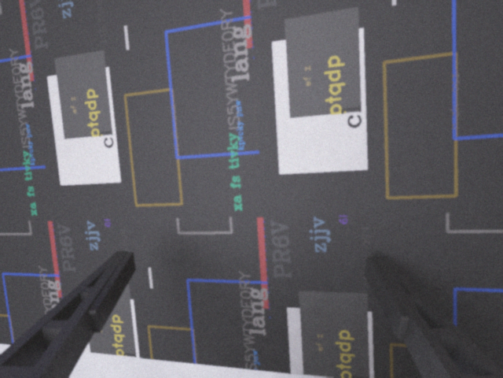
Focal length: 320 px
<question>what's the in-plane offset to the spot at pixel (328, 114) from the tool tip's line</question>
<answer>3 centimetres right and 4 centimetres up in the gripper's frame.</answer>
<question>How far do the fingertips need to slide left or right to match up with the spot at pixel (122, 235)?</question>
<answer>Maybe 5 centimetres left.</answer>
<question>how far forward along the tool axis is the book relative to the finger tips</question>
<answer>Still 2 centimetres.</answer>
<question>Would the gripper have to move left or right to meet the spot at pixel (31, 187)?</question>
<answer>Hmm, left.</answer>
<question>How far ahead of the fingertips is the spot at pixel (328, 114), measured along the gripper's pointing direction?</question>
<answer>That'd be 2 centimetres.</answer>
<question>how far in front of the tool tip is the spot at pixel (31, 187), along the approach</question>
<answer>Around 4 centimetres forward.</answer>
